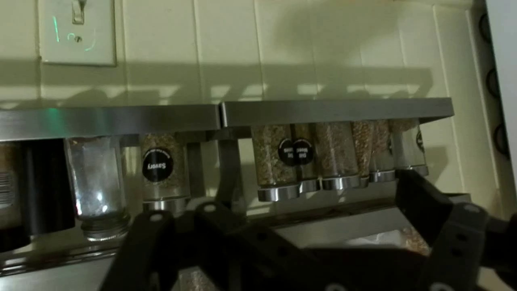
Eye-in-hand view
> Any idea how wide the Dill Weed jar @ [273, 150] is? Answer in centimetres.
4.3
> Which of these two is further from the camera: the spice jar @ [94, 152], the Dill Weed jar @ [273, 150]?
Dill Weed jar
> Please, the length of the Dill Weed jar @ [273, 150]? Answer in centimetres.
7.8
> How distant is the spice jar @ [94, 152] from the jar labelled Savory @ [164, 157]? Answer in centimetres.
6.2
